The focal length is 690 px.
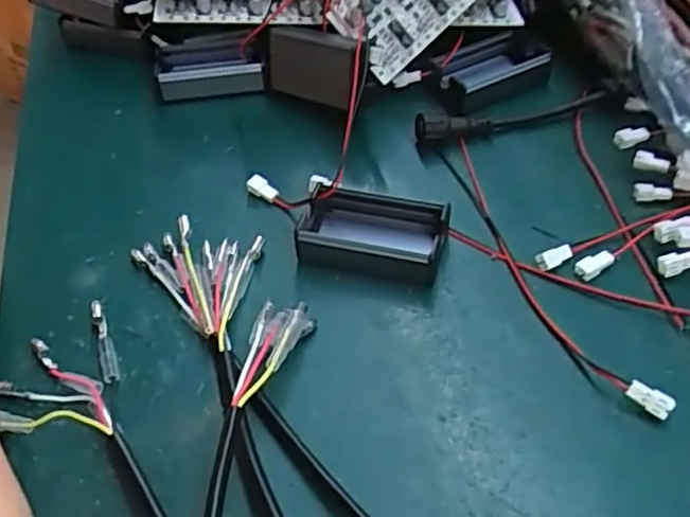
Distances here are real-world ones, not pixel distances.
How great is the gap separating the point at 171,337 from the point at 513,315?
119mm

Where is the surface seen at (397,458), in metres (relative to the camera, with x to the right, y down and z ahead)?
(0.016, 0.060, 0.205)

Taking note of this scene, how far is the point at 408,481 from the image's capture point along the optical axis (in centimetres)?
20.0

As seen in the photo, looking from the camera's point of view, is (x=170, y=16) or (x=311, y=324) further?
(x=170, y=16)

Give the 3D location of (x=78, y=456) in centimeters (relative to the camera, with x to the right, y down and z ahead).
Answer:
(-8.1, 6.0, 21.0)

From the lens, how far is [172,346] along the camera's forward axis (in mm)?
237

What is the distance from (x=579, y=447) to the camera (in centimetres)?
20.5

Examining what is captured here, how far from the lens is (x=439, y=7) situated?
0.32 meters

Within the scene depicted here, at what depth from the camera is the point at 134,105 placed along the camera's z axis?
33.6 cm

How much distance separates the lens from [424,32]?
1.058 ft

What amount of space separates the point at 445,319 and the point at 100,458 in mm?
120

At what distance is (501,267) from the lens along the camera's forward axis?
0.25 m

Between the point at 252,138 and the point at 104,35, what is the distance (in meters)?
0.11

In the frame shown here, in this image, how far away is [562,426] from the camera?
209 millimetres

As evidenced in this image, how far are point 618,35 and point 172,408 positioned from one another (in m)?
0.25

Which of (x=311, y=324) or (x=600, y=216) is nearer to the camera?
(x=311, y=324)

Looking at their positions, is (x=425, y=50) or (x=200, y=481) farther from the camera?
(x=425, y=50)

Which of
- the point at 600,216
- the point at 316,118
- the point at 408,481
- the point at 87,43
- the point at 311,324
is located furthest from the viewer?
the point at 87,43

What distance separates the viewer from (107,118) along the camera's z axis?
0.33 m

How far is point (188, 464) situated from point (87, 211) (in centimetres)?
12.5

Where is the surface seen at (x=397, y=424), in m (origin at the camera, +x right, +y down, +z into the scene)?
(0.016, 0.051, 0.213)

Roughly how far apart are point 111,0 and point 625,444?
30.7 centimetres

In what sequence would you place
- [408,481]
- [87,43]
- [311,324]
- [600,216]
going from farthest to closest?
[87,43]
[600,216]
[311,324]
[408,481]
